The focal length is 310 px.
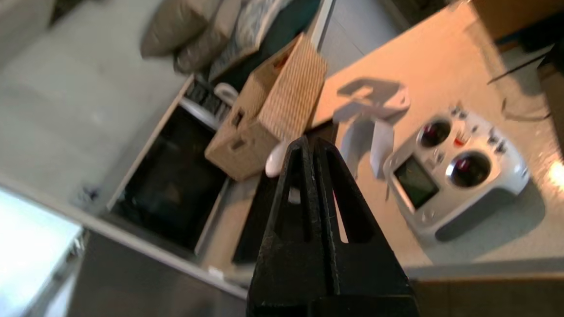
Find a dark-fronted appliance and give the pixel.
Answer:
(167, 190)

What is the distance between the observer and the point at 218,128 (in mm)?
1085

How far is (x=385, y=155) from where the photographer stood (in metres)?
0.59

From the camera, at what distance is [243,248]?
768mm

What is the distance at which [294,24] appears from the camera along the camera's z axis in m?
1.33

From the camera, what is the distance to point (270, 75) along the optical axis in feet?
3.79

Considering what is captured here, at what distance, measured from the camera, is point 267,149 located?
2.783 ft

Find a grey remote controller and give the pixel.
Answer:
(459, 171)

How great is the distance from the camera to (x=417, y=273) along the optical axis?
42.4 cm

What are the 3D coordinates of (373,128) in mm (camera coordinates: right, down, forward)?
(193, -62, 656)

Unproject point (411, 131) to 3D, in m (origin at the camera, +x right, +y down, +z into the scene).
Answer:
(0.250, -0.052, 0.597)

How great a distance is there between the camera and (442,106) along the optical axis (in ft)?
1.89
